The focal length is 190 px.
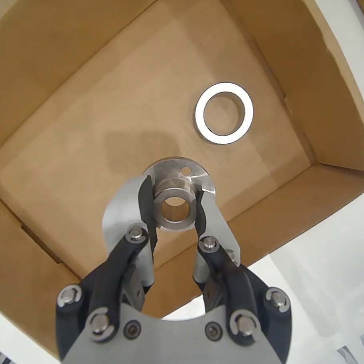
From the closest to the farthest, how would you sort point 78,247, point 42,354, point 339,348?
1. point 78,247
2. point 42,354
3. point 339,348

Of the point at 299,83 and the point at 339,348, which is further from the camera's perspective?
the point at 339,348

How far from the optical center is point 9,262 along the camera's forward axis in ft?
0.54

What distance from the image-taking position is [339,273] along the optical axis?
22.6cm

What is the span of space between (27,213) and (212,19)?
0.26 meters

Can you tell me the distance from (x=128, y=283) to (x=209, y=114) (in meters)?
0.16

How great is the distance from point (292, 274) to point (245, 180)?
0.13 meters

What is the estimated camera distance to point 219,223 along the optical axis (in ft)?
0.33

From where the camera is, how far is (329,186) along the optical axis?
159 millimetres

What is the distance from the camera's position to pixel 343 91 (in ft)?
0.40

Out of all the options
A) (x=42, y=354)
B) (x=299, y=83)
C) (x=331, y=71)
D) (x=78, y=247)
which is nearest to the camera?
(x=331, y=71)

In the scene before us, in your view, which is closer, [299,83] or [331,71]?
[331,71]

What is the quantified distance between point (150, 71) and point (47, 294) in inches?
9.29

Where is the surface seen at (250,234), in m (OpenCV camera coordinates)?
(0.061, 0.047, 0.171)

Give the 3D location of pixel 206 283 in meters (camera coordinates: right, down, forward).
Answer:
(0.012, 0.048, 0.088)

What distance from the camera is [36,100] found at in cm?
16.4

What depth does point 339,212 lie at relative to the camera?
0.684 feet

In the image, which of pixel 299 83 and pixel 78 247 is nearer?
pixel 299 83

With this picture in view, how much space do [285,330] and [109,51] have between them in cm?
21.9

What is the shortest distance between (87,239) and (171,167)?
0.14m

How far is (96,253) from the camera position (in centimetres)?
20.5

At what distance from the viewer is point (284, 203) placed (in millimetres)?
176

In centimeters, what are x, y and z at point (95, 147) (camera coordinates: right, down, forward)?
(-8.3, -3.3, 18.3)
